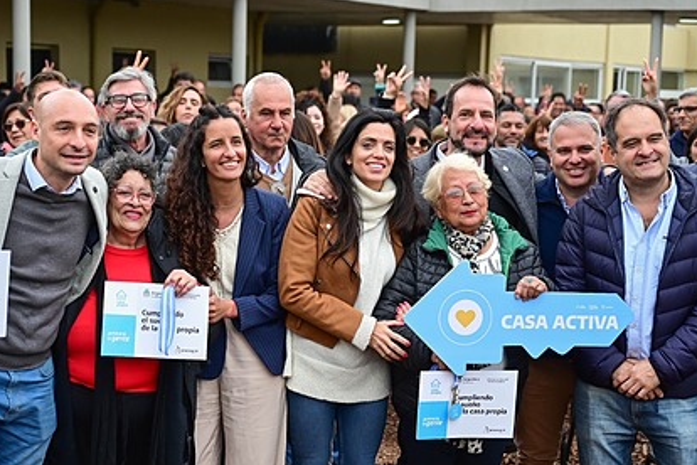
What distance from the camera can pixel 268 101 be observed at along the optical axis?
4.87 meters

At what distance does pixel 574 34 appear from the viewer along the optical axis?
27.3m

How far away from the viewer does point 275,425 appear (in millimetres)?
4247

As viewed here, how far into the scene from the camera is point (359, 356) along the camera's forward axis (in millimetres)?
4213

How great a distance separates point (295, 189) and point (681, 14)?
51.5ft

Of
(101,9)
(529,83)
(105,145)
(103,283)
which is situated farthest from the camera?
(529,83)

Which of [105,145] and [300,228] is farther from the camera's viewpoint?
[105,145]

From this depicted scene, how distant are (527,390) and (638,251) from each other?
3.36 feet

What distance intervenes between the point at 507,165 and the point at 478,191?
77 cm

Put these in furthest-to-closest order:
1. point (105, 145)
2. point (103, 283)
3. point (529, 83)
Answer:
point (529, 83) > point (105, 145) > point (103, 283)

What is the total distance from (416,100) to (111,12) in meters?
9.25

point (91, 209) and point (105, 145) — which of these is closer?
point (91, 209)

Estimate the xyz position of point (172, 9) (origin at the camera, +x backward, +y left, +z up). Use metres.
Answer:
(-19.25, 3.39, 4.30)

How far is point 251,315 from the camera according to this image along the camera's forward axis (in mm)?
4099

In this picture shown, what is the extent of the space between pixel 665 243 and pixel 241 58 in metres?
12.2

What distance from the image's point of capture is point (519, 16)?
66.9 ft

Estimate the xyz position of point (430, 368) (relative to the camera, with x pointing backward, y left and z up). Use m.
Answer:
(-4.13, -0.34, -0.56)

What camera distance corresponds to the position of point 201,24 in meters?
20.0

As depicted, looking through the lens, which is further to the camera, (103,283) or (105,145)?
(105,145)

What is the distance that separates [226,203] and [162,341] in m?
0.68

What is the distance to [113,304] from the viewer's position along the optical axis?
3797 mm

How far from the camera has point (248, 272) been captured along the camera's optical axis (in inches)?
163

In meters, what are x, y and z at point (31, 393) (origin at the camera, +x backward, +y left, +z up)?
(-3.65, 1.18, -0.60)
